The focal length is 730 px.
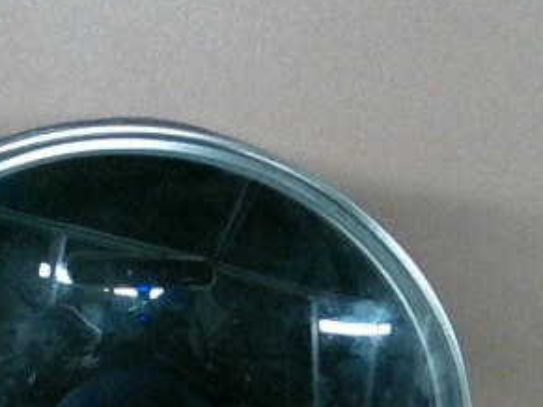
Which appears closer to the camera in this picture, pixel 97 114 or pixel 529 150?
pixel 97 114

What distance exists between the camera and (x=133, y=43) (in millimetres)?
239

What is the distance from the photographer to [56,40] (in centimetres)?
23.4

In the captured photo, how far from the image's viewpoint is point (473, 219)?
26.9 centimetres

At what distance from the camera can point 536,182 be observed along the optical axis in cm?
27.0

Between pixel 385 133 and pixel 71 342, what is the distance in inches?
5.27

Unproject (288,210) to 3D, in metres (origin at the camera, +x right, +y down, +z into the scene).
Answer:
(0.004, 0.002, 0.177)

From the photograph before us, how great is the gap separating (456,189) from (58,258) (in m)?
0.150

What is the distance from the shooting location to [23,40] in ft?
0.763

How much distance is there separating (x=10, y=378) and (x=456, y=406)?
0.114 metres

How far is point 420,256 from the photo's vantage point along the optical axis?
0.884ft

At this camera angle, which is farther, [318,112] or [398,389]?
[318,112]

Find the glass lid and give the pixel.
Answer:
(120, 316)

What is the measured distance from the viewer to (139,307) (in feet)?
0.583

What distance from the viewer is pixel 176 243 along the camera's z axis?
177mm

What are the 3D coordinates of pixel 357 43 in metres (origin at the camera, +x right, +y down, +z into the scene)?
(0.027, -0.052, 0.251)

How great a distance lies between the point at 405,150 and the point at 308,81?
0.137ft

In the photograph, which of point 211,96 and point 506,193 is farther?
point 506,193
